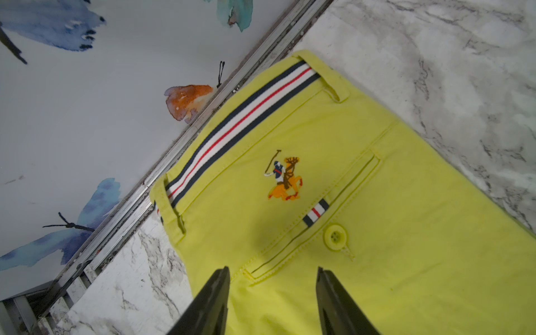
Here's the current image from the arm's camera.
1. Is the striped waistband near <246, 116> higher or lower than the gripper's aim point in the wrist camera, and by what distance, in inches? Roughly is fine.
2 inches up
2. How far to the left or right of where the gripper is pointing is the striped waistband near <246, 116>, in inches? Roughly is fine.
1 inch left
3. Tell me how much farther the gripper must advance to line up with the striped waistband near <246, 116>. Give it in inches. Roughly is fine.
about 5 inches
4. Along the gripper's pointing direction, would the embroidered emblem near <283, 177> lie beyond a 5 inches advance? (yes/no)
no
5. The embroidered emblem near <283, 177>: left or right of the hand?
right
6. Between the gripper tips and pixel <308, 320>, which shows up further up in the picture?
the gripper tips
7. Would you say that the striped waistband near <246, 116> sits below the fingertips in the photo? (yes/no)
no
